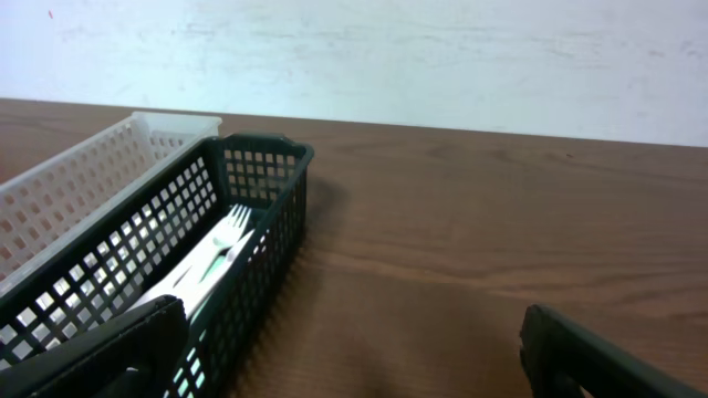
In which direction and by how much should the end effector translate sideways to align with the white basket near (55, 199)? Give it in cm. Round it. Answer in JSON. Use signs: + is right.
Answer: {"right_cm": -29}
Which way must you shift to be aligned with the black container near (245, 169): left or right? Answer in JSON.
Answer: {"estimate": "left"}
How far forward, along the gripper's axis, is the black container from the tips of the jaws? Give it in cm. Round it. Answer in JSON.
Answer: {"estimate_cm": 29}
In the direction the fingers point, how far is the white basket ahead of the jaws? Give it in cm. Round it. Answer in JSON.
Answer: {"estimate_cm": 24}
